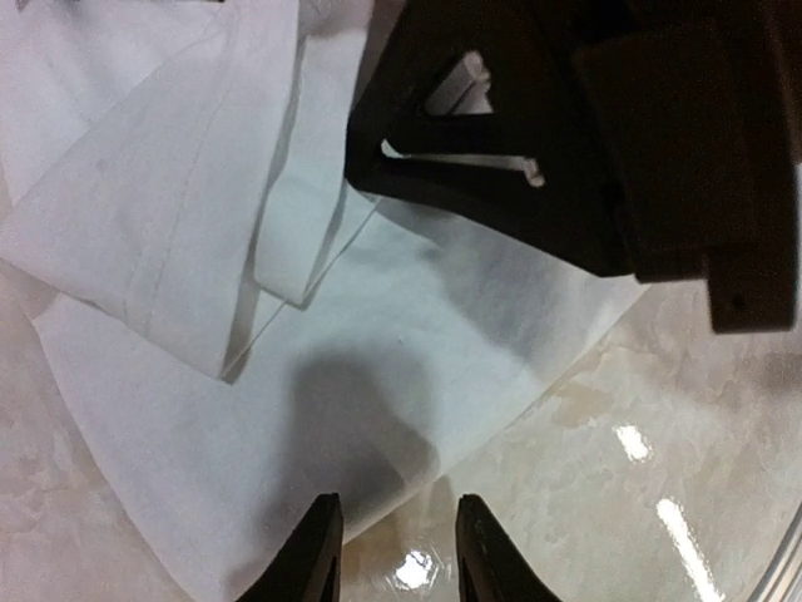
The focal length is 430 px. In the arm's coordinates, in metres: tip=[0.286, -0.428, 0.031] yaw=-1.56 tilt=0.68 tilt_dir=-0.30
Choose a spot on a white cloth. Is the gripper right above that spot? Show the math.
White cloth: pixel (439, 326)
Spot straight below the gripper: (381, 493)
Offset right in the image ≈ 0.014 m
Offset up in the image ≈ 0.048 m
Image right, in the arm's axes = (cos(yaw), sin(yaw)) = (cos(-1.56), sin(-1.56)) = (0.011, -1.000)
Image up, in the arm's axes = (-sin(yaw), cos(yaw)) = (1.000, 0.011)
Move = offset right × image right + offset up × image up = 0.014 × (0.011, -1.000) + 0.048 × (1.000, 0.011) = (0.048, -0.013) m
New position = tip + move = (0.286, -0.428) + (0.048, -0.013) = (0.334, -0.441) m
Distance to move = √(0.048² + (-0.013)²) = 0.050 m
Lined up (within 0.02 m)? 0.050 ≥ 0.02, so no
